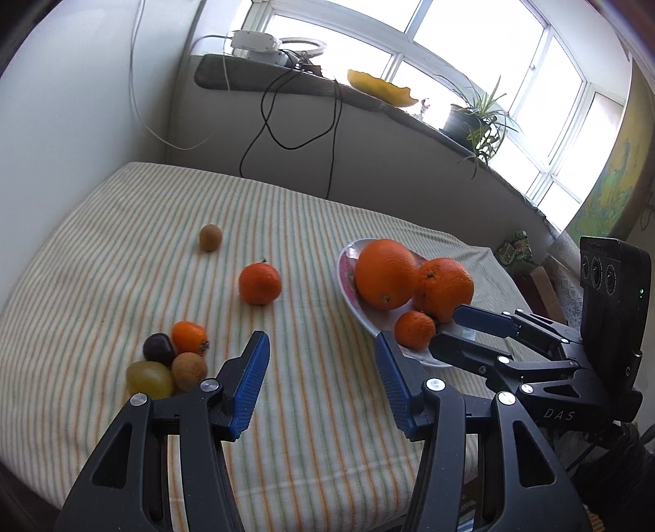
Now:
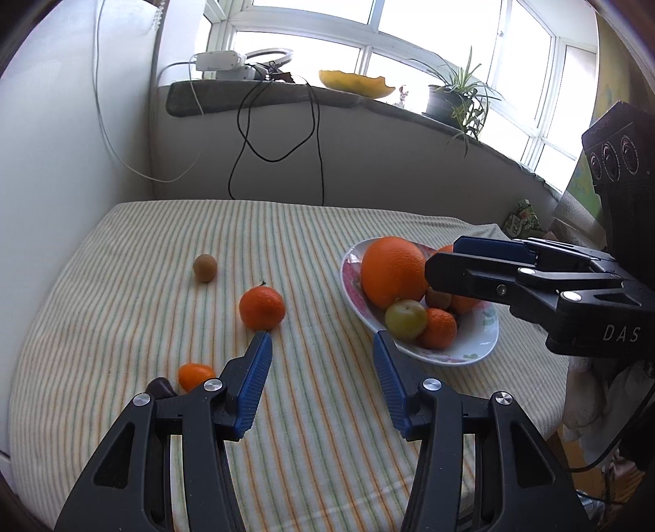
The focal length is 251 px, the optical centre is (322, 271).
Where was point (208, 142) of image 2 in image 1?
[229, 118]
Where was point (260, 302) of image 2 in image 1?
[259, 278]
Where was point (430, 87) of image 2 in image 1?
[452, 106]
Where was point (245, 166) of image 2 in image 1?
[260, 148]
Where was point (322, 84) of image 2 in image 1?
[349, 83]
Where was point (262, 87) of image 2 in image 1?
[291, 75]
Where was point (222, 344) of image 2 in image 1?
[217, 311]
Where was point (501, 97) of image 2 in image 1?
[519, 129]
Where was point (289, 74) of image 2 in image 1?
[319, 67]
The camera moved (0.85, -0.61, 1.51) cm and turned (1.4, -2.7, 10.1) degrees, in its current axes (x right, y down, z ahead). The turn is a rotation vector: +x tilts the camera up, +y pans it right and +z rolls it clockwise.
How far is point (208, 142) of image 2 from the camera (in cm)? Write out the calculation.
Match in image 1: (229, 118)
Lens distortion: too large to triangulate
Estimated depth ≈ 43.7 cm
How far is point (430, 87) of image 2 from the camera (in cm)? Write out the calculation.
Match in image 1: (452, 106)
Lens distortion: too large to triangulate
Estimated depth ≈ 53.6 cm
